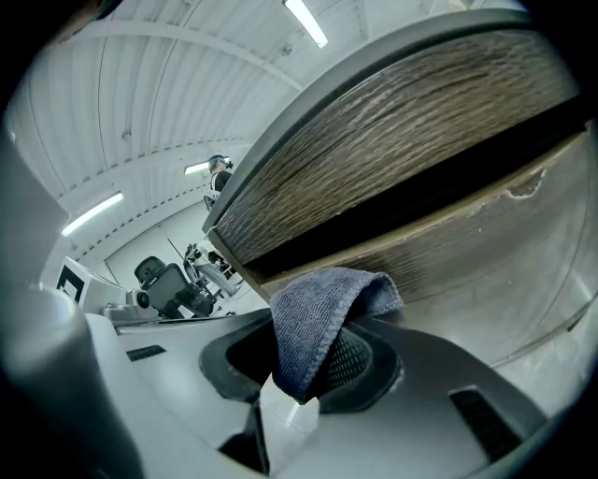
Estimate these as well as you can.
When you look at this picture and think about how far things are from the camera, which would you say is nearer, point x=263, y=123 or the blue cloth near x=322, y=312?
the blue cloth near x=322, y=312
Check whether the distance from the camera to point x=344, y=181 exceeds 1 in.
yes
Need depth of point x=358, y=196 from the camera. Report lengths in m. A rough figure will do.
approximately 0.07 m
